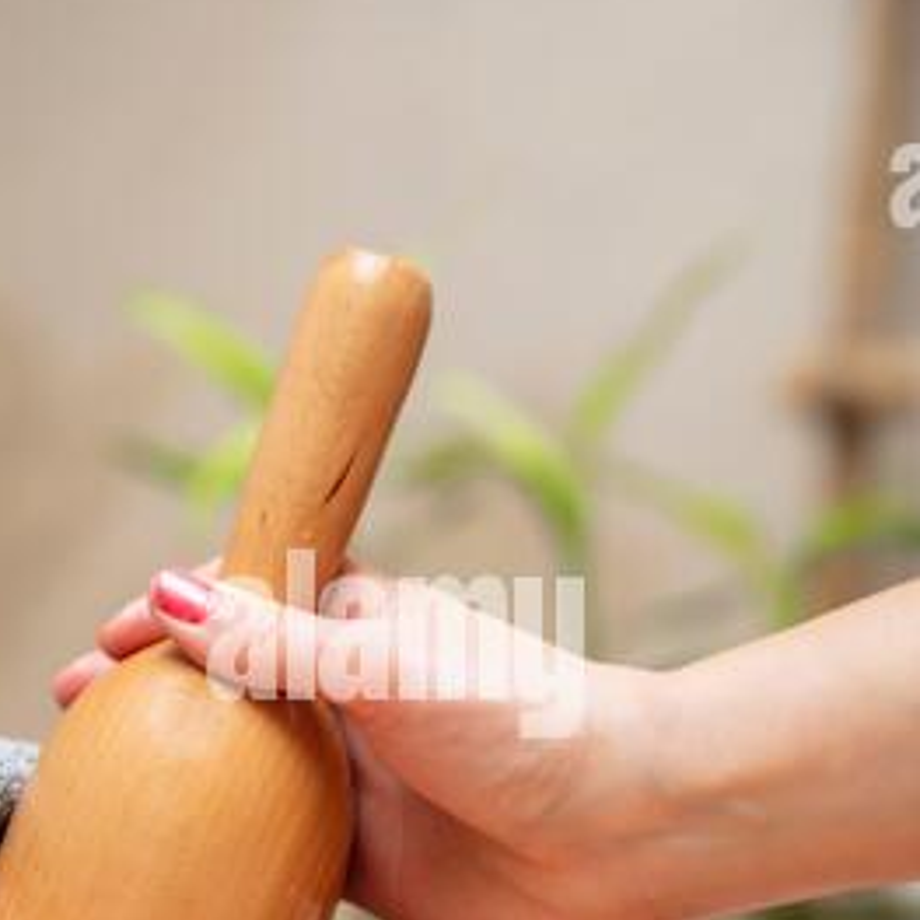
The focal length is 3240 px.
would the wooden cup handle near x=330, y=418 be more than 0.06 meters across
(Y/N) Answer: N.
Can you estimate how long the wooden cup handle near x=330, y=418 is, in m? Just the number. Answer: 0.081
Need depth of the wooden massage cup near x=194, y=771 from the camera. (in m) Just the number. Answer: 0.719
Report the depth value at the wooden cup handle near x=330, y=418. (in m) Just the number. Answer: 0.753
